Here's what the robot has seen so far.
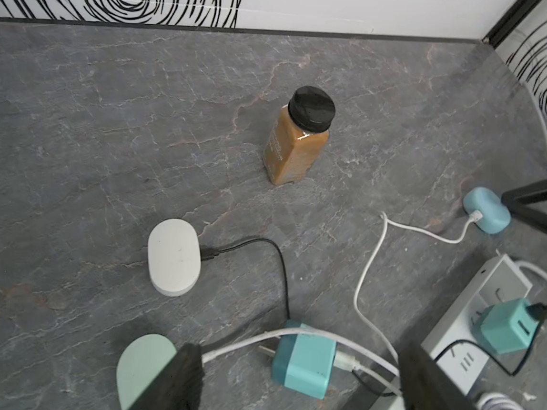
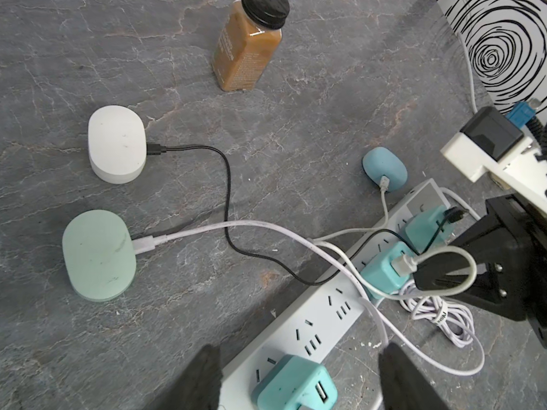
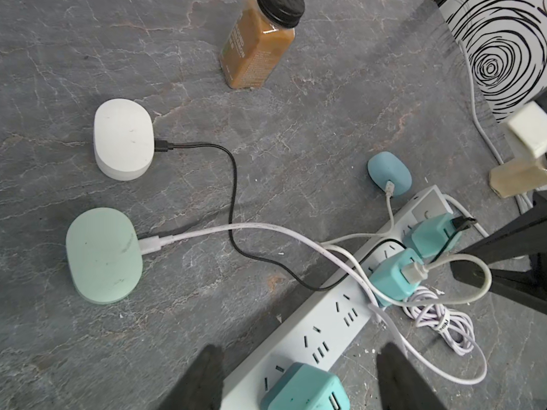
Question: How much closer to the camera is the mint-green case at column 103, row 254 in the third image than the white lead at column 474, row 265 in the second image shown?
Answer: 4.0cm

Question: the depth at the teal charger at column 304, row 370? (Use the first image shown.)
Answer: 24.9cm

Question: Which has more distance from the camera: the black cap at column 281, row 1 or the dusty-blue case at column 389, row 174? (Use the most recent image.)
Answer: The dusty-blue case

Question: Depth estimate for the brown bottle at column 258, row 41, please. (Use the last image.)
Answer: 29.1cm

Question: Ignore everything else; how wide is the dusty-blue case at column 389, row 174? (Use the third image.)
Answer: 4.3cm

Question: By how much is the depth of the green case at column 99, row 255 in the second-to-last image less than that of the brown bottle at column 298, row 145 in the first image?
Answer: 8.2cm

